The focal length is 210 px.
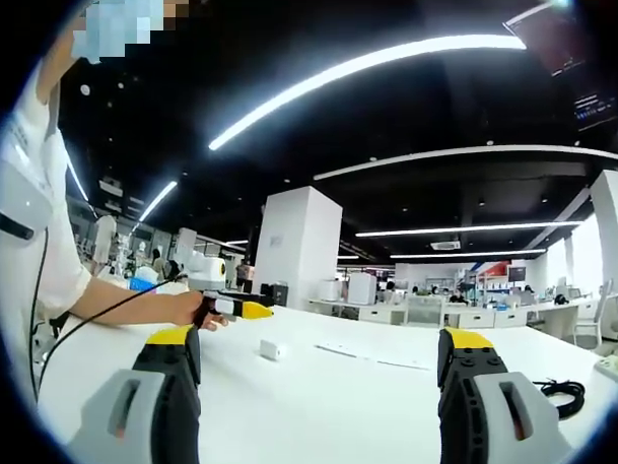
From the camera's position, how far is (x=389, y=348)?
1.640 feet

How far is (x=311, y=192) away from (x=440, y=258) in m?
4.291

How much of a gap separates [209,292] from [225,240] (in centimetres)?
583.6

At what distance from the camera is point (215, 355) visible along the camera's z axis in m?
0.318

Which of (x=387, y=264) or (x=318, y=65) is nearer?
(x=318, y=65)

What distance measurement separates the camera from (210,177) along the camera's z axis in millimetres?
3851

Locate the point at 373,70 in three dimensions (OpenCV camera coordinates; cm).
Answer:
(62.6, -163.5, 163.2)

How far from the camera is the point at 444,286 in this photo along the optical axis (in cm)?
491.9

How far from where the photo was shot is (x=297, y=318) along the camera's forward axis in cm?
96.4

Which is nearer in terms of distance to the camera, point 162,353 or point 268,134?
point 162,353

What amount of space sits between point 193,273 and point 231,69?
241.6cm

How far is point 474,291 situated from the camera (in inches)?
161.83

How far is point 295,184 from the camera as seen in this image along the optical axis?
3828 millimetres

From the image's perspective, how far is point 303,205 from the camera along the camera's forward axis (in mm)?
3524

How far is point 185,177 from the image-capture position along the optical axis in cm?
386.7

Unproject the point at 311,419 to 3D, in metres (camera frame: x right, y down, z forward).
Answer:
(-0.001, 0.206, 0.168)

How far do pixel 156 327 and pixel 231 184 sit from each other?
4.051m

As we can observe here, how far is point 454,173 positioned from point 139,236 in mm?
7948

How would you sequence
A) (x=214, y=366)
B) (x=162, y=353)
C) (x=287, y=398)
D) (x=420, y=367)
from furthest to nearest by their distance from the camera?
(x=420, y=367) → (x=214, y=366) → (x=287, y=398) → (x=162, y=353)

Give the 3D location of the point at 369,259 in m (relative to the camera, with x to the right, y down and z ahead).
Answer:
(1.572, 0.706, 5.360)

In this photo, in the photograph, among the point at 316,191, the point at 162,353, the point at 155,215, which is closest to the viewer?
the point at 162,353

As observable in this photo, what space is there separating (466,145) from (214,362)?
3.282 m

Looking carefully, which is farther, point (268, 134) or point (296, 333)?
point (268, 134)
